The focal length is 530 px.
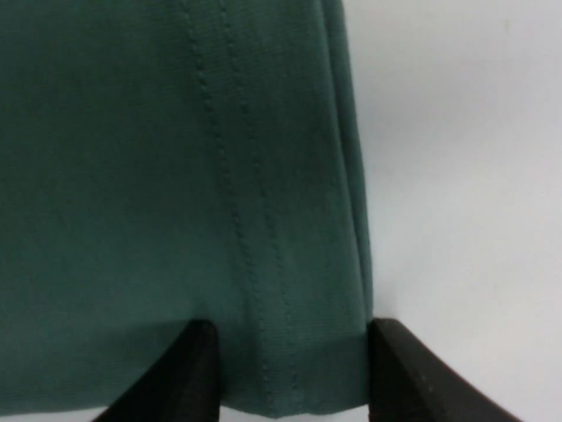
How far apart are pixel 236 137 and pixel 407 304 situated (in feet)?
0.179

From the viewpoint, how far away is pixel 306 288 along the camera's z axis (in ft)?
0.355

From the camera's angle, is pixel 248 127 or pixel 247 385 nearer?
pixel 248 127

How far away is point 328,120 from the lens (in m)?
0.097

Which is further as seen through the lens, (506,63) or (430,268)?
(430,268)

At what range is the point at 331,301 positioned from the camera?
109mm

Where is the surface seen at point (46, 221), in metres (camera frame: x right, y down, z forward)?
(-0.047, 0.002, 0.106)

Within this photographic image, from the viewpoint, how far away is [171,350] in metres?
0.099

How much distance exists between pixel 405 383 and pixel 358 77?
54 mm

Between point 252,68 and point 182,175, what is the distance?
24 mm

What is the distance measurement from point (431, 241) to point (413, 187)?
1.3 centimetres

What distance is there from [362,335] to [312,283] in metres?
0.016

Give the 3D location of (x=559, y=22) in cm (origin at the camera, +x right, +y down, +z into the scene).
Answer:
(4.7, -3.2, 9.1)

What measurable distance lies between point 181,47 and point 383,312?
7.1 centimetres

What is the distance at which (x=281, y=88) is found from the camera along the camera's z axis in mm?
94

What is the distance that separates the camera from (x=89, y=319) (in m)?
0.115

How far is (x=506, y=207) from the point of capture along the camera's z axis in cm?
10.8

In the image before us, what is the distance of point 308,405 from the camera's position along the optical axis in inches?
4.65

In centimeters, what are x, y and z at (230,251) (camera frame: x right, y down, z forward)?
(-1.0, 0.8, 10.6)

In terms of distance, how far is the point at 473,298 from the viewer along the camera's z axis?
0.388 feet
